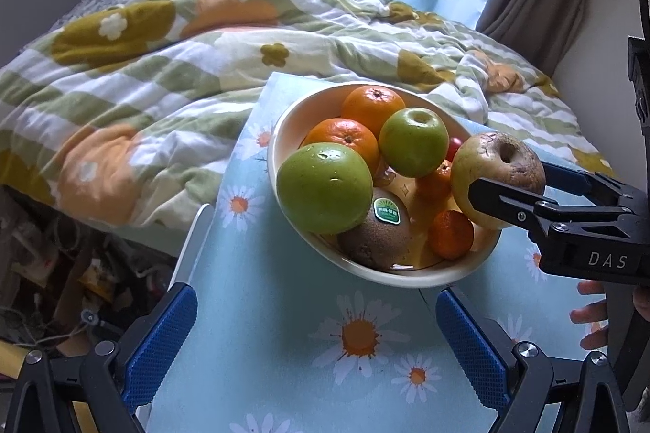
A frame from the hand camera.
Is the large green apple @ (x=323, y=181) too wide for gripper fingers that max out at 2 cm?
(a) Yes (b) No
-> (a) Yes
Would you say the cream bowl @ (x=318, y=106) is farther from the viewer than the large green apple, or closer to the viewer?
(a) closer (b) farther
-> (b) farther
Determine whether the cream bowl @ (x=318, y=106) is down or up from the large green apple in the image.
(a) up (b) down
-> (a) up
